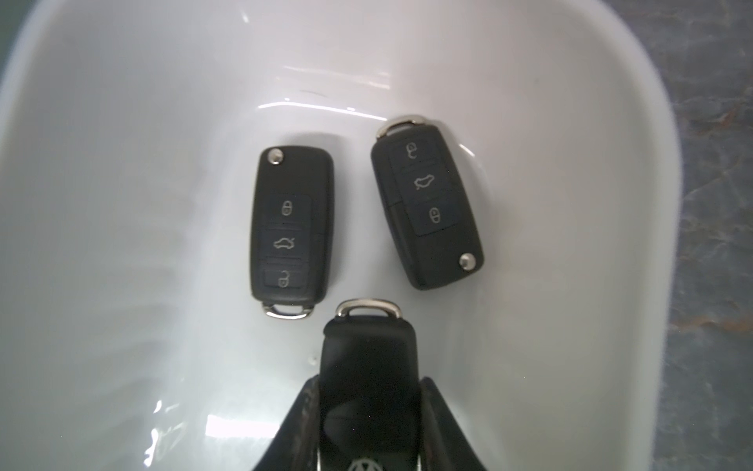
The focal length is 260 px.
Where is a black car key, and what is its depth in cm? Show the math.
Location: (294, 198)
Endpoints: (251, 229), (331, 235)
Span in pixels = sqrt((331 - 251)^2 + (235 - 229)^2) = 80 px
Physical span: about 3.3 cm
Depth = focal length * physical span / span in pixels = 260 * 3.3 / 80 = 10.7 cm
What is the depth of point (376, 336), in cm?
8.3
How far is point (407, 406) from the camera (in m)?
0.079
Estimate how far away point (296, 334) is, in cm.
11.9
